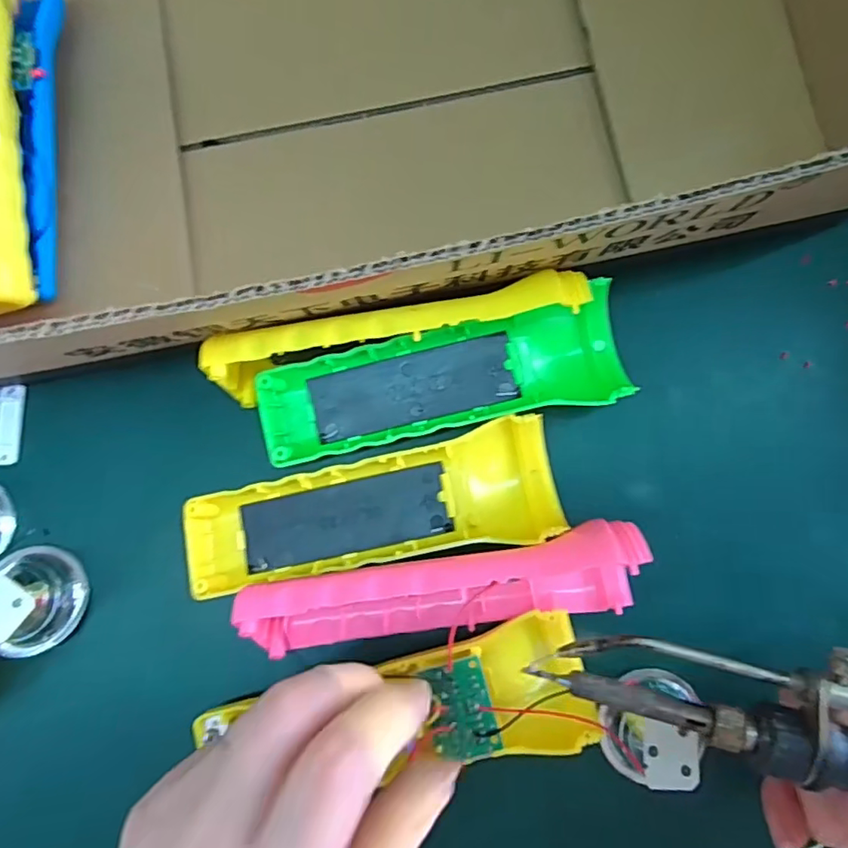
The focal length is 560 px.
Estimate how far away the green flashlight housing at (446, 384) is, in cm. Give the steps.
Edge pixels: (259, 425), (615, 338)
Actual span ≈ 15.7 cm
Span in pixels = sqrt((615 - 259)^2 + (425 - 338)^2) = 366 px
Depth = focal length * actual span / span in pixels = 560 * 15.7 / 366 = 24.0 cm
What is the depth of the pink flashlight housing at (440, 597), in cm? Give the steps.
Edge pixels: (230, 615), (653, 559)
Actual span ≈ 16.8 cm
Span in pixels = sqrt((653 - 230)^2 + (615 - 559)^2) = 427 px
Depth = focal length * actual span / span in pixels = 560 * 16.8 / 427 = 22.0 cm
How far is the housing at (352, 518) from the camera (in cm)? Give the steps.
Edge pixels: (185, 560), (552, 470)
Actual span ≈ 15.8 cm
Span in pixels = sqrt((552 - 185)^2 + (560 - 470)^2) = 378 px
Depth = focal length * actual span / span in pixels = 560 * 15.8 / 378 = 23.4 cm
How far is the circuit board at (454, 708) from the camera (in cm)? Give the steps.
Edge pixels: (445, 663), (470, 762)
Actual span ≈ 3.9 cm
Span in pixels = sqrt((470 - 445)^2 + (762 - 663)^2) = 102 px
Depth = focal length * actual span / span in pixels = 560 * 3.9 / 102 = 21.4 cm
